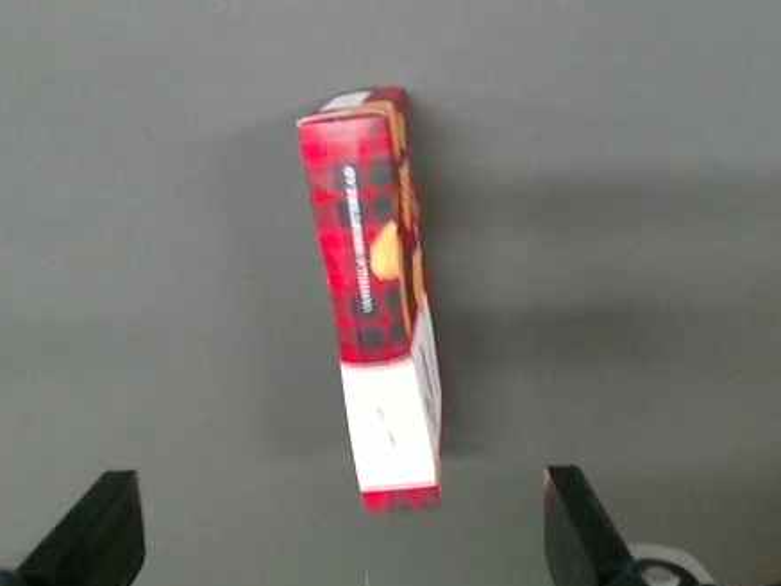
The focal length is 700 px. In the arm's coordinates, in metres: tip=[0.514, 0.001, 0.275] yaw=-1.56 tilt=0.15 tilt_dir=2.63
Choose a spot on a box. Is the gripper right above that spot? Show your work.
Box: at (381, 293)
Going straight down, the gripper lands at: (386, 263)
Offset right in the image ≈ -0.003 m
Offset up in the image ≈ -0.015 m
Image right, in the arm's axes = (cos(yaw), sin(yaw)) = (cos(-1.56), sin(-1.56)) = (0.011, -1.000)
Image up, in the arm's axes = (-sin(yaw), cos(yaw)) = (1.000, 0.011)
Move = offset right × image right + offset up × image up = -0.003 × (0.011, -1.000) + (-0.015) × (1.000, 0.011) = (-0.015, 0.003) m
Target = tip + move = (0.514, 0.001) + (-0.015, 0.003) = (0.499, 0.004) m
Length of the move = √((-0.015)² + 0.003²) = 0.015 m
Lined up (within 0.02 m)? 0.015 < 0.02, so yes
